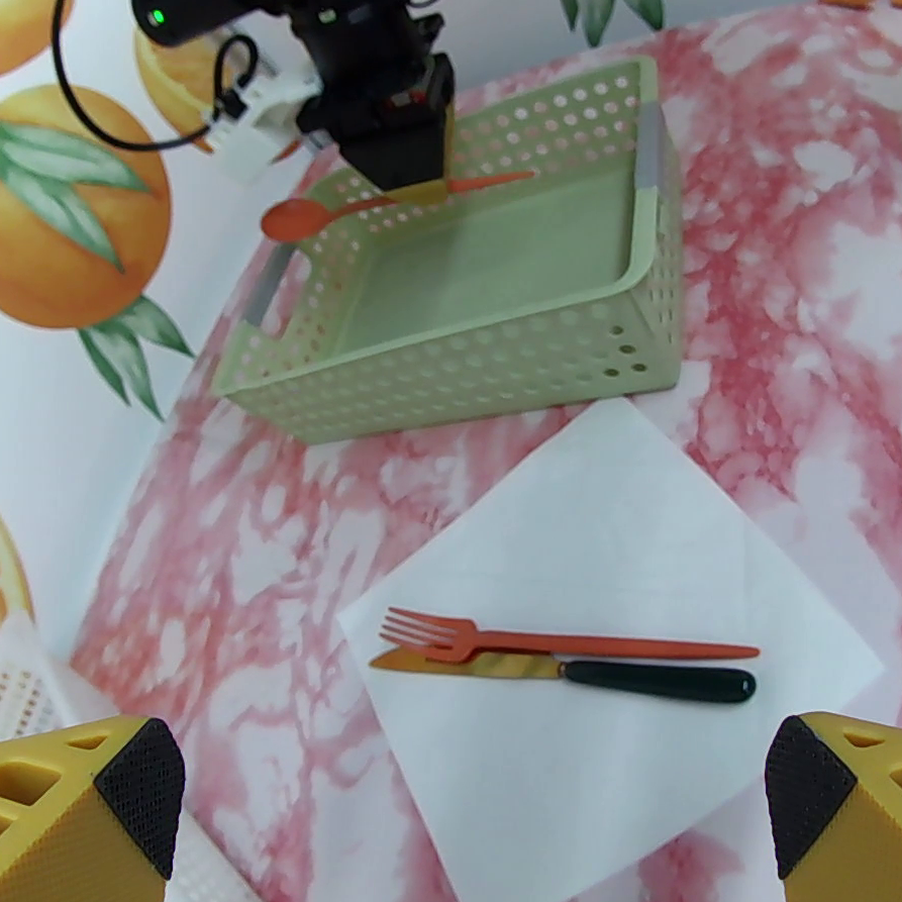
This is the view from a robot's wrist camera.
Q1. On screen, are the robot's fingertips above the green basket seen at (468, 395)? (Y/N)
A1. N.

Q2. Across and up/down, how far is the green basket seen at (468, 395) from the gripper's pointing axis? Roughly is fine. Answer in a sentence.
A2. In the end effector's frame, pointing the fingers straight at the green basket seen at (468, 395) calls for a shift of 0.02 meters to the right and 0.07 meters down.

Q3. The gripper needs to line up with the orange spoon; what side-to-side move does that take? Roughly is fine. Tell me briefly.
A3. Close to 0.08 meters to the left.

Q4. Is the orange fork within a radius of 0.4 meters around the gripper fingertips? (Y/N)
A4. Y

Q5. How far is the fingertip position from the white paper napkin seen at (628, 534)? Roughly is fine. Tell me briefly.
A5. Approximately 0.22 meters.

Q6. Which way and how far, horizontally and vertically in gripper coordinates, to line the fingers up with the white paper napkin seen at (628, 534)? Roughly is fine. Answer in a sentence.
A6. Shift 0.08 meters to the right and 0.10 meters down.

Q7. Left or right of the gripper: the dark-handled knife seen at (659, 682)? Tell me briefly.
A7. Hmm, right.

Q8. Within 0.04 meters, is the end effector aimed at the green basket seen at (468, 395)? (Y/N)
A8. N

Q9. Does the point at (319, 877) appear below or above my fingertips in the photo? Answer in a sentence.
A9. The point at (319, 877) appears below the fingertips in the photo.

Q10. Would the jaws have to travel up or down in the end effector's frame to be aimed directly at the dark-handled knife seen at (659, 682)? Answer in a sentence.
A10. Shift down.

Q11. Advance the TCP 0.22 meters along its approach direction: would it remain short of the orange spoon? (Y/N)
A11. Y

